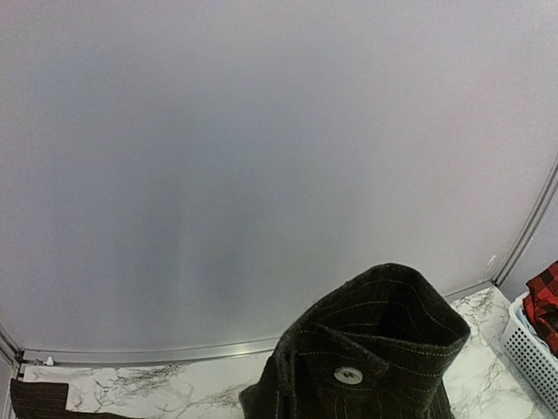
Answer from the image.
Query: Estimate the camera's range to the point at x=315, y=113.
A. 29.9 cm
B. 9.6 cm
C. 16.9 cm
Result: A.
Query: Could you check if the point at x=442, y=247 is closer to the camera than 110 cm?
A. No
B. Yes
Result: B.
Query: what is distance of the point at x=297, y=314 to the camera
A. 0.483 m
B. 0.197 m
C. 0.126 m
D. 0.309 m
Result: A.
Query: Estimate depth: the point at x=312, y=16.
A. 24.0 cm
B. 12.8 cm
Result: A.
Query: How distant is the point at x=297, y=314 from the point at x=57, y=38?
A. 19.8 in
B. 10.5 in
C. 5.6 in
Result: A.
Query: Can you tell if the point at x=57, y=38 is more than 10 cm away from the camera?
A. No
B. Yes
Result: B.
